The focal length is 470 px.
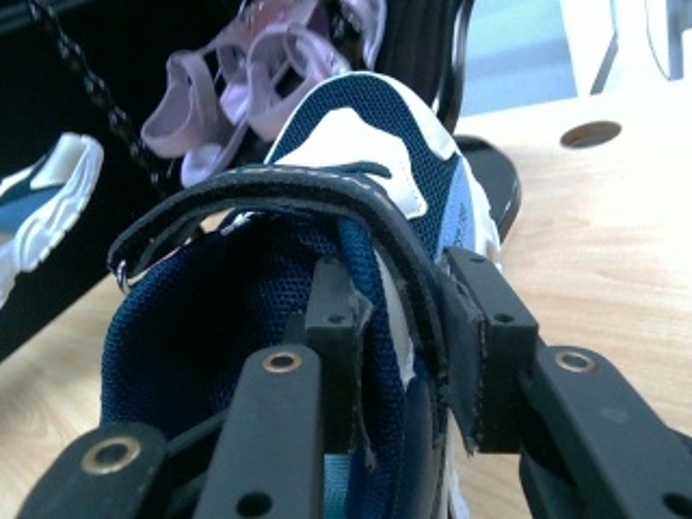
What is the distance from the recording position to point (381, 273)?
9.5 centimetres

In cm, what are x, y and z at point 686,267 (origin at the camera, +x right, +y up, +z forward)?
(18.8, -0.4, 25.2)

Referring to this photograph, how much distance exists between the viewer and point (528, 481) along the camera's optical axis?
0.070 meters

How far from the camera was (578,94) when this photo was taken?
5.218 feet

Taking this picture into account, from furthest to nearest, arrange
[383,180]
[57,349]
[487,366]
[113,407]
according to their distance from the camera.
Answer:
[57,349]
[383,180]
[113,407]
[487,366]

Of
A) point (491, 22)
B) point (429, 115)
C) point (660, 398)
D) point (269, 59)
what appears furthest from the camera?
point (491, 22)

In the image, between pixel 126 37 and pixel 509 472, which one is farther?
pixel 126 37

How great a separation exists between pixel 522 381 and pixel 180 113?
38.1 centimetres

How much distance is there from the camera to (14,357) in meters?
0.550

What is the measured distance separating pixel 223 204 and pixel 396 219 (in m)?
0.038

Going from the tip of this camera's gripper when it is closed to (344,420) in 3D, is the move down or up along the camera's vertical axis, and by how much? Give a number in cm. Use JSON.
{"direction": "down", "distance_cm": 2.0}

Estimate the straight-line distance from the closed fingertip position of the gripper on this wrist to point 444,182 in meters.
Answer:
0.058

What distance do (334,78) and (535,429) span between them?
14.5 cm

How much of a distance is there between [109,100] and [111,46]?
1021mm

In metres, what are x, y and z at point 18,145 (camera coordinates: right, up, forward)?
(-0.744, 0.258, 1.082)

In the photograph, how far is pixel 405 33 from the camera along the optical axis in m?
0.309

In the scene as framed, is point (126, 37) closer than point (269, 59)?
No

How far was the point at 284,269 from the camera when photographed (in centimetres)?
12.7

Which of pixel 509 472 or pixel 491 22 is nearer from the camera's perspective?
pixel 509 472

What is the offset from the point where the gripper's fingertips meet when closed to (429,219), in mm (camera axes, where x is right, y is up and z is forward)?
(14, 19, 36)

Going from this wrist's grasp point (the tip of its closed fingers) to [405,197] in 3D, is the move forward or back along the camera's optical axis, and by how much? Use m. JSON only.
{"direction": "forward", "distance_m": 0.033}

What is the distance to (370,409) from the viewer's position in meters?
0.090

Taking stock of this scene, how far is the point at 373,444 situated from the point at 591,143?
1.277 ft

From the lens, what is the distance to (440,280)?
9.9cm

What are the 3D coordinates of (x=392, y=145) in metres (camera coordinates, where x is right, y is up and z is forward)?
(0.016, 0.039, 0.161)

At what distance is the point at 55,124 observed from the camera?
3.712ft

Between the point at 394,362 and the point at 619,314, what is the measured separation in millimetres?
209
